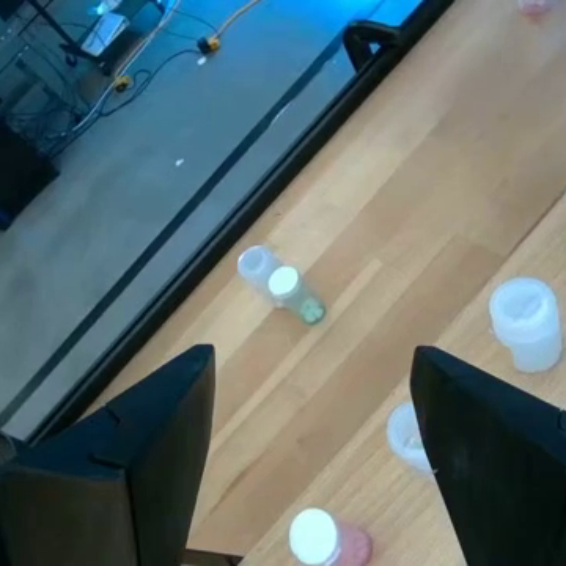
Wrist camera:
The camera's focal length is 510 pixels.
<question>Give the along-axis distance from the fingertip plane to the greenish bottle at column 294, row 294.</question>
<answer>Close to 29 cm.</answer>
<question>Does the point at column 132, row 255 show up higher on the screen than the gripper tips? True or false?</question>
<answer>True.</answer>
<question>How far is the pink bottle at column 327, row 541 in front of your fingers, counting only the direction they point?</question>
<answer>It's 10 cm.</answer>
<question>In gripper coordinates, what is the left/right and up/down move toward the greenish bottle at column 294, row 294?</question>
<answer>Go 1 cm right and 9 cm down.</answer>
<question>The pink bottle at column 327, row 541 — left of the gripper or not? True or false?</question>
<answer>False</answer>
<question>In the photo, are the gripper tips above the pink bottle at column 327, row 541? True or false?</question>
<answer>True.</answer>
